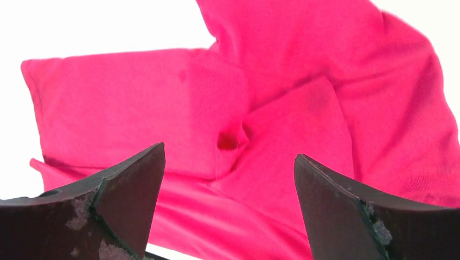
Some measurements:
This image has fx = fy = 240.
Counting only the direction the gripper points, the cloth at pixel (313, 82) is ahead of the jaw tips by 10.1 centimeters.
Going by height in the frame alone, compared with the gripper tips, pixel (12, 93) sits higher.
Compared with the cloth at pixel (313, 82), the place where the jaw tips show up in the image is lower.
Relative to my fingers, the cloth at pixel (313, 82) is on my right.
